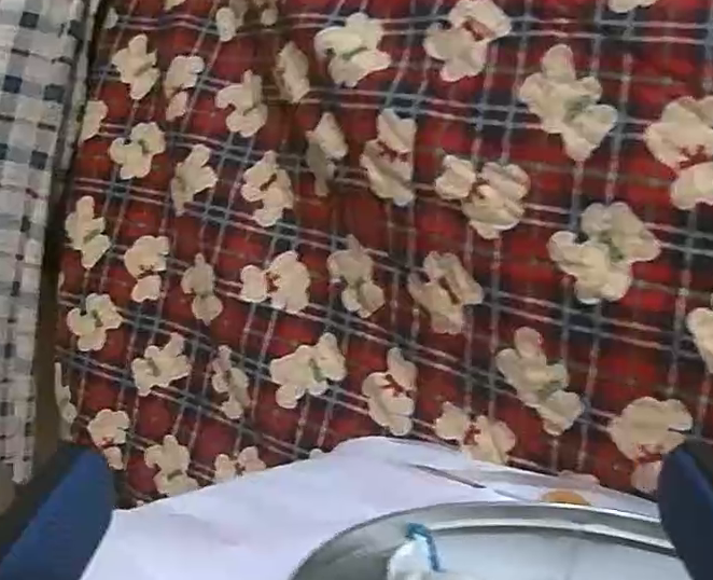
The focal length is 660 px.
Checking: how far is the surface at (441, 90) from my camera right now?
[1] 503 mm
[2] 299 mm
[1] 503 mm
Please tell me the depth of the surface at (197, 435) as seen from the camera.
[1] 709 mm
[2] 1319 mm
[1] 709 mm
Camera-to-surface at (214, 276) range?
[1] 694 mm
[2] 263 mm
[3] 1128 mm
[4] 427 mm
[1] 694 mm
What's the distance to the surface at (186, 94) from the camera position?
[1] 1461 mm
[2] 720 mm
[2] 720 mm
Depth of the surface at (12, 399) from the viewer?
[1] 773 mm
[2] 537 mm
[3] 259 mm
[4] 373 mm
[1] 773 mm
